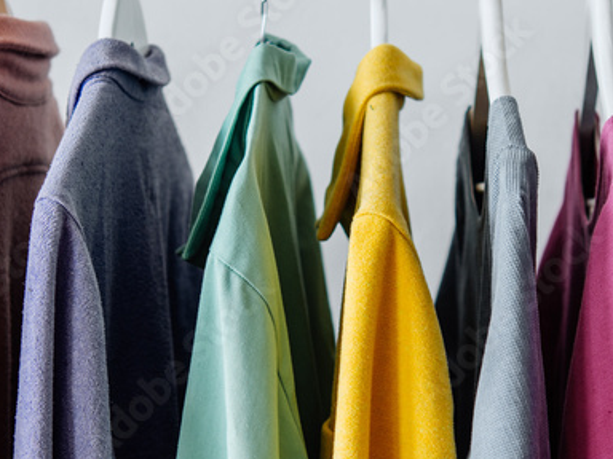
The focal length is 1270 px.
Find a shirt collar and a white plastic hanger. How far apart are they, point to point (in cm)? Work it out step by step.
Shirt collar: at (225, 152), depth ≈ 90.3 cm
White plastic hanger: at (604, 21), depth ≈ 92.9 cm
Offset across the image ≈ 29.3 cm
Depth offset = 92.9 - 90.3 = 2.6 cm
Total distance = sqrt(offset across the image^2 + depth offset^2) = sqrt(29.3^2 + 2.6^2) = 29.4 cm
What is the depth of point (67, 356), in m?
0.810
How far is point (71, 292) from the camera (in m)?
0.810
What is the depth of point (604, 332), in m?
0.837
